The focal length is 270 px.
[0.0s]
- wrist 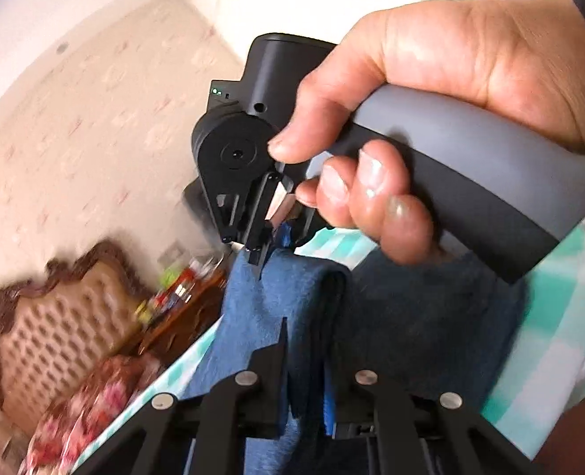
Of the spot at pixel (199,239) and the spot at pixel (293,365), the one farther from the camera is the spot at pixel (199,239).
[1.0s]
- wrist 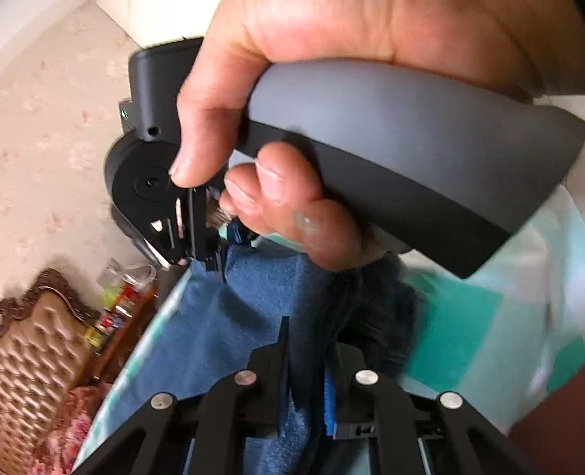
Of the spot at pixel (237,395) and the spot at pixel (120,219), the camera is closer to the spot at pixel (237,395).
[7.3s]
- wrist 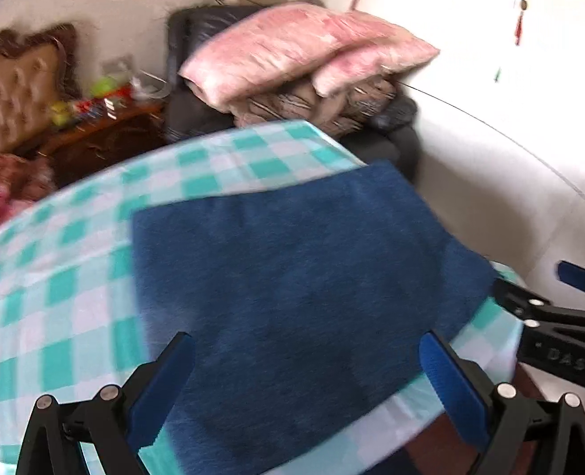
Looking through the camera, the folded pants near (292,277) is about 0.22 meters away.
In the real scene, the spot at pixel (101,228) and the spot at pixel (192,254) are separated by 0.21 meters, point to point.
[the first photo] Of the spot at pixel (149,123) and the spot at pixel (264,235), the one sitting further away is the spot at pixel (149,123).
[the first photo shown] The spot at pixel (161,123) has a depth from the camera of 1.38 meters.
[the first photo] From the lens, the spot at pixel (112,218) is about 1.35 meters away.
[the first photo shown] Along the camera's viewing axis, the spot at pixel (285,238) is 0.18 meters out.
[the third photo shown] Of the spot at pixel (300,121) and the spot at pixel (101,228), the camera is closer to the spot at pixel (101,228).
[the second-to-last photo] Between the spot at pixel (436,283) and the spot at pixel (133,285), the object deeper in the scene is the spot at pixel (133,285).
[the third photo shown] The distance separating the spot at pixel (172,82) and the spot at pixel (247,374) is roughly 1.25 meters.
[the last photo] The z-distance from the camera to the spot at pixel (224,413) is 0.14 meters.
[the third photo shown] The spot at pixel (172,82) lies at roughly 0.99 meters from the camera.
